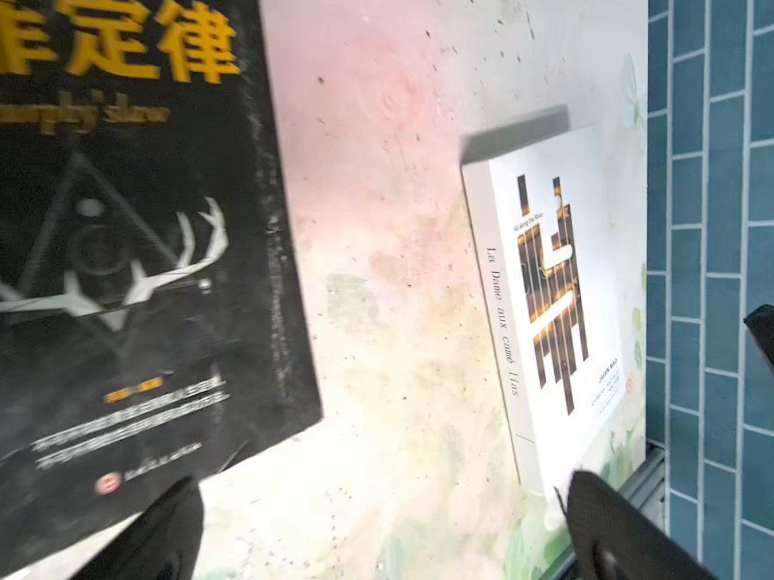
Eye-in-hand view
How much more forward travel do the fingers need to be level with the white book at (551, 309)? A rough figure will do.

about 22 cm

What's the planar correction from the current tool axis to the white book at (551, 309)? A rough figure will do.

right: 15 cm and down: 9 cm

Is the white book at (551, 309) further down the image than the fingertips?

no

